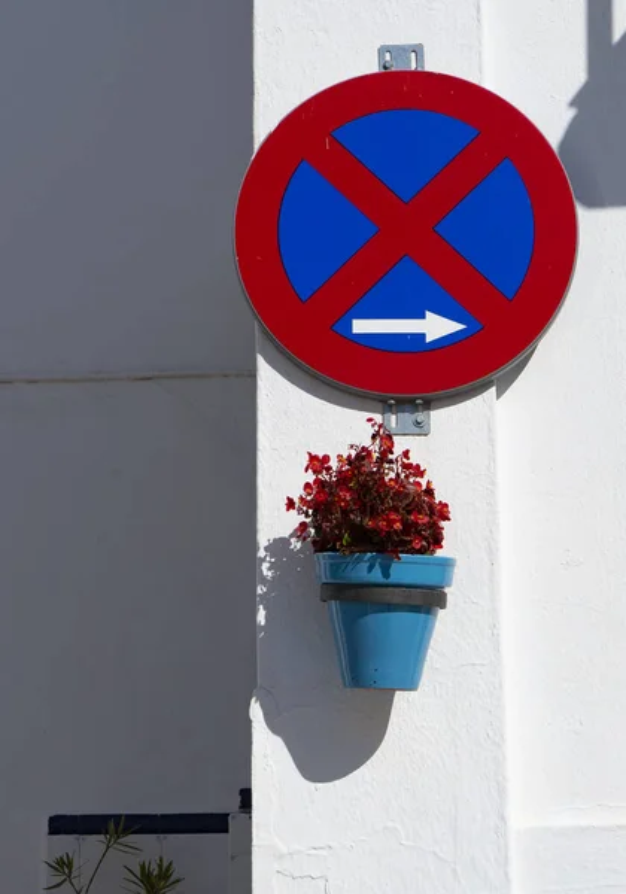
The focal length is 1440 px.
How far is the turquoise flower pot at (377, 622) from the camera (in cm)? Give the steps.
Endpoints: (317, 567), (455, 567)
Physical size: about 29.6 cm
Apparent size = 455 - 317 = 138 px
Distance from the camera = focal length * physical size / apparent size = 1440 * 29.6 / 138 = 308.9 cm
